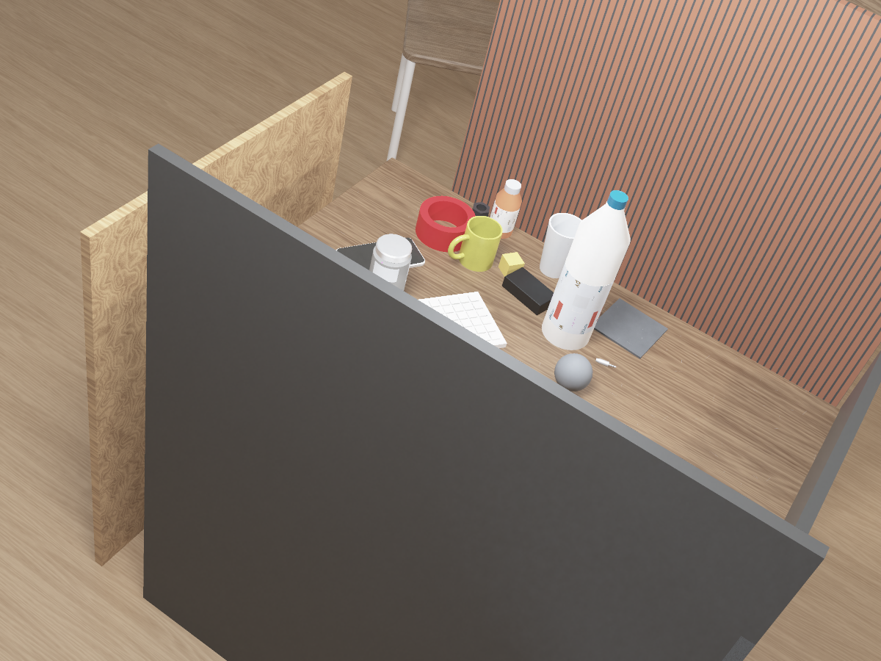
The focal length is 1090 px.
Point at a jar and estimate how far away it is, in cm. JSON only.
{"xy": [392, 259], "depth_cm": 182.0}
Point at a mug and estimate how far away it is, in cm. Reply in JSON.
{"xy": [478, 244], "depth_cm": 196.7}
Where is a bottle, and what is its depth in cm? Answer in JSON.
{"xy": [507, 206], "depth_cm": 203.9}
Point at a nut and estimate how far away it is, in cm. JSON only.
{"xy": [481, 209], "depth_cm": 213.8}
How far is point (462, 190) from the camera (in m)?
2.63
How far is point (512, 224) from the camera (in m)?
2.08
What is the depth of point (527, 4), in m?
2.27
